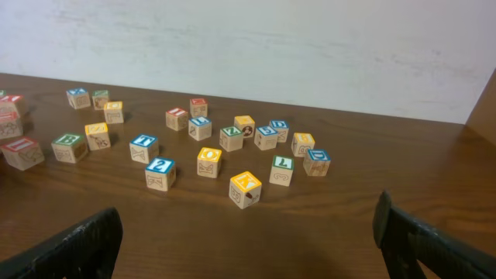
Q1. From what you can see on screen, is the big red-framed cube at <176, 115> up or down from the yellow-topped cube at <209, 160>?
A1. up

Q2. Hey, if someone wanted to slide the big red-framed cube at <176, 115> so it lines up with the gripper, would they push it right or left in the photo?
A2. right

Q3. Moving left or right — which one takes the gripper toward the yellow-topped cube at <209, 160>?
A3. left

